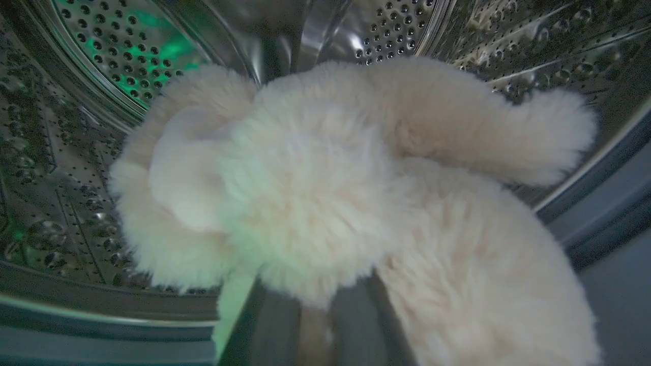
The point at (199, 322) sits 14.0 centimetres from the camera.
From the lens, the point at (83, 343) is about 10.4 centimetres away.
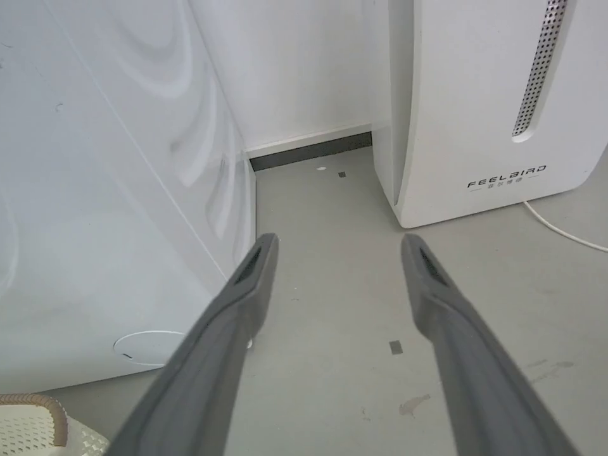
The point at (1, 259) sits 31.5 centimetres from the camera.
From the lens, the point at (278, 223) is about 72.1 centimetres away.
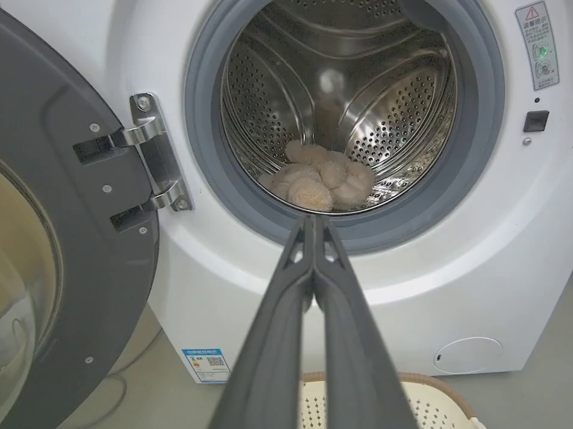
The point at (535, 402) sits 45.5 centimetres from the camera.
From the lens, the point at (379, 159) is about 71.0 centimetres away.
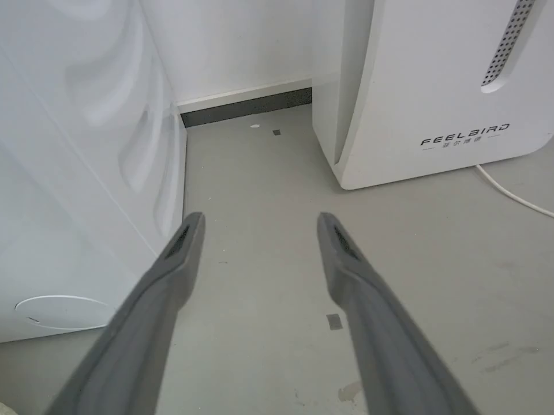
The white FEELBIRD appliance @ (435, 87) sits 37.1 centimetres from the camera.
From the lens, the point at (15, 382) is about 35.3 centimetres away.
